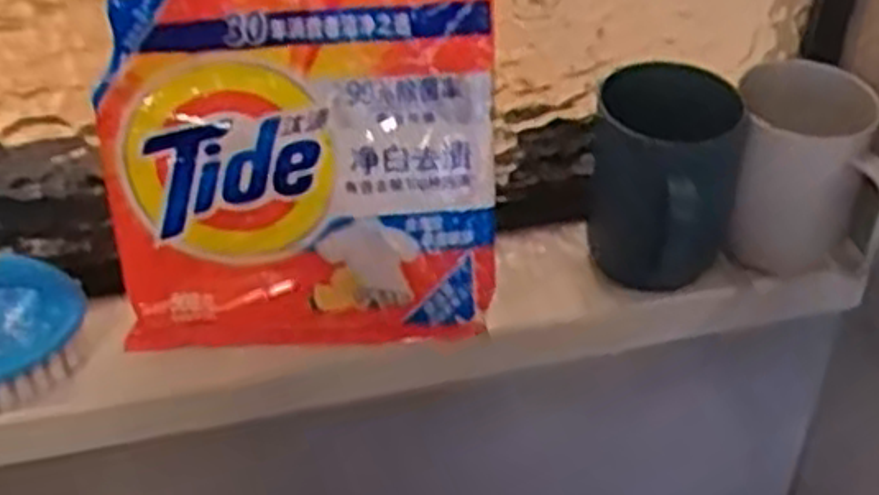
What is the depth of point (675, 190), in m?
0.586
